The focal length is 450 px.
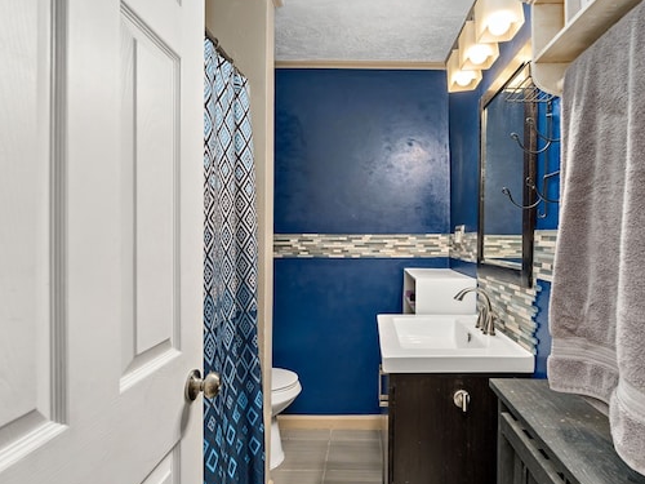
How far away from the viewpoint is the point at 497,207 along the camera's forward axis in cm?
196

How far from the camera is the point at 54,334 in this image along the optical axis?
552 mm

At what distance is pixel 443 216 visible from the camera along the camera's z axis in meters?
2.98

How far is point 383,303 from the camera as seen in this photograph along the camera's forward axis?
3019 mm

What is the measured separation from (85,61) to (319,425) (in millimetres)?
2833

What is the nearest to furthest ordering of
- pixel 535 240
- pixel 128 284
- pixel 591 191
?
pixel 128 284
pixel 591 191
pixel 535 240

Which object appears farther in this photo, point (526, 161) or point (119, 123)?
point (526, 161)

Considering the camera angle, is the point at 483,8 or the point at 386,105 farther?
the point at 386,105

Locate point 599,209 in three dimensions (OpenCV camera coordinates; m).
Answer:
(0.54, -0.06, 0.84)

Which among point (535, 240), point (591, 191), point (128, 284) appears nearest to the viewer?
point (128, 284)

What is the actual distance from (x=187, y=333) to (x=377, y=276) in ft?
7.22

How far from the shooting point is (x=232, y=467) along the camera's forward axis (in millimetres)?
1546

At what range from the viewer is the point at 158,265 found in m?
0.79

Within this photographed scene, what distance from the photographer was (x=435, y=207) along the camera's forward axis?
2.98 metres

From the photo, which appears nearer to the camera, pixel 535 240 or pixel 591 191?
pixel 591 191

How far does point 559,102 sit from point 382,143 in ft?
5.52

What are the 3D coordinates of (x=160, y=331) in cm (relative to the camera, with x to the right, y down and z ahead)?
(-28, 15, 80)

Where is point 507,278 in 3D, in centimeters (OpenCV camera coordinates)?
(76, 15, 180)

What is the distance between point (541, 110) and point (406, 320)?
1132mm

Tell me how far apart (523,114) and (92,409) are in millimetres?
1591

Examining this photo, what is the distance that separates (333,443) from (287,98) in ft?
7.32

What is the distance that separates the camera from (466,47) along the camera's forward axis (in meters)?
1.95

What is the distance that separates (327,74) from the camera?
3020 mm
